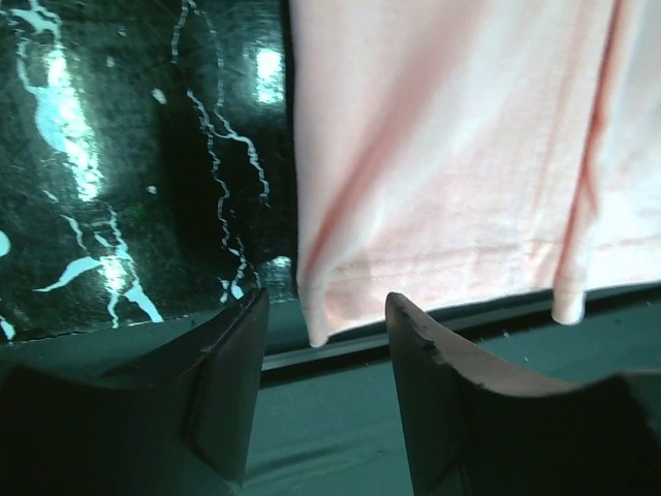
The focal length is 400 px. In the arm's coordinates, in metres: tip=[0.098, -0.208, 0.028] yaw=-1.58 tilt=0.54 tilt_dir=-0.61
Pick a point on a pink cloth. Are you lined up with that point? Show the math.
Pink cloth: pixel (478, 138)
Spot straight below the gripper: (316, 286)
Error right in the image ≈ 0.073 m
Error up in the image ≈ 0.054 m
Image right, in the arm's axes = (cos(yaw), sin(yaw)) = (cos(-1.58), sin(-1.58)) = (-0.009, -1.000)
Image up, in the arm's axes = (-sin(yaw), cos(yaw)) = (1.000, -0.009)
Move = error right × image right + error up × image up = 0.073 × (-0.009, -1.000) + 0.054 × (1.000, -0.009) = (0.053, -0.073) m
Target = tip + move = (0.098, -0.208) + (0.053, -0.073) = (0.151, -0.281) m
Distance to move = √(0.053² + (-0.073)²) = 0.090 m
Lined up (within 0.02 m)? 0.090 ≥ 0.02, so no
